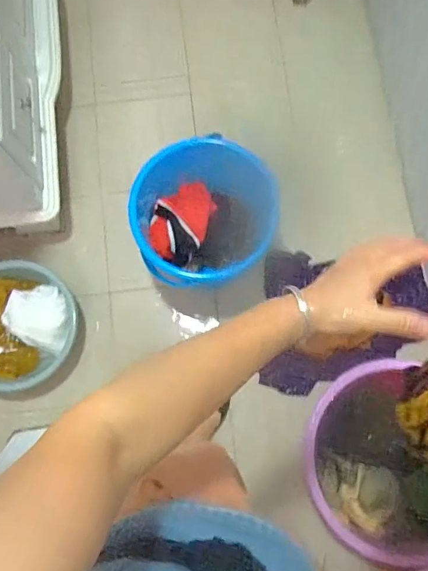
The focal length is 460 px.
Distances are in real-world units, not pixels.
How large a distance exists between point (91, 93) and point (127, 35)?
208mm

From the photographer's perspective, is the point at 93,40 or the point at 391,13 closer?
the point at 391,13

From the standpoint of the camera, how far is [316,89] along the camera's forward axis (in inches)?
54.80

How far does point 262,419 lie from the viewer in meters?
1.153

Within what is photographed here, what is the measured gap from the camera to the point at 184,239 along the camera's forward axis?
43.22 inches

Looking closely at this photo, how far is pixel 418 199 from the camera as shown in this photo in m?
1.232

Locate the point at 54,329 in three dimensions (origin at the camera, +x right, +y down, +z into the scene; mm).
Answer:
(-395, 109, 1150)

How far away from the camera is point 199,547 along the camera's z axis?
377mm

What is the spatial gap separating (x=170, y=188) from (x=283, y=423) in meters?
0.634

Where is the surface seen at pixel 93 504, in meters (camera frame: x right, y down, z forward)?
(-0.066, 0.119, 0.253)

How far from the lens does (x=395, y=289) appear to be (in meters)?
1.232

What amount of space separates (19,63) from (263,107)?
69.0 cm

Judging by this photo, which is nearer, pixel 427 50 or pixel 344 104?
pixel 427 50

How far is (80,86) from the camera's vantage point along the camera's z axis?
4.312 feet

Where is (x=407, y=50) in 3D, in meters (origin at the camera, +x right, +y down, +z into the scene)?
(0.483, -0.586, 1.159)

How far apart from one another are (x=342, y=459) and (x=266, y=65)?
1.110 m

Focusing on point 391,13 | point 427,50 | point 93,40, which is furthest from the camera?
point 93,40

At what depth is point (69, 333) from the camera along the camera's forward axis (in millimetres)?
1114

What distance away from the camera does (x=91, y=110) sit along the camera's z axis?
131.0 centimetres

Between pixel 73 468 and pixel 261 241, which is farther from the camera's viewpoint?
pixel 261 241

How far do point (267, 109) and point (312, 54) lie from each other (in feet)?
0.664

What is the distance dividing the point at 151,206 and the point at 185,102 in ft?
1.469

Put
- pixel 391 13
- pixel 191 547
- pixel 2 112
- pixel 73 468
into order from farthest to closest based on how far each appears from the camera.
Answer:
pixel 391 13, pixel 2 112, pixel 191 547, pixel 73 468
